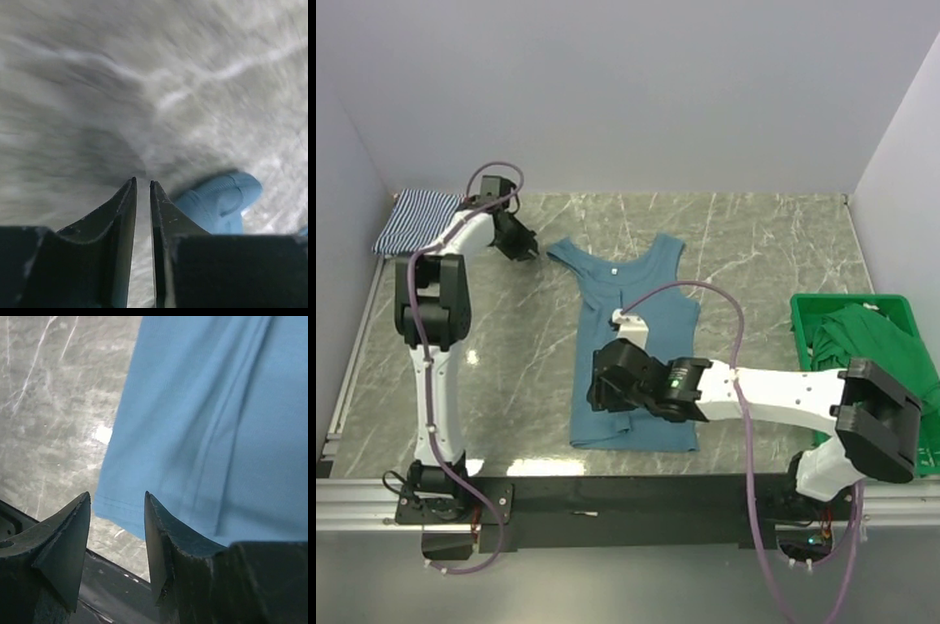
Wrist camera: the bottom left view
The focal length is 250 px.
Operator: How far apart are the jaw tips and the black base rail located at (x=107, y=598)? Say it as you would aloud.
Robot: one hundred eighty-three millimetres
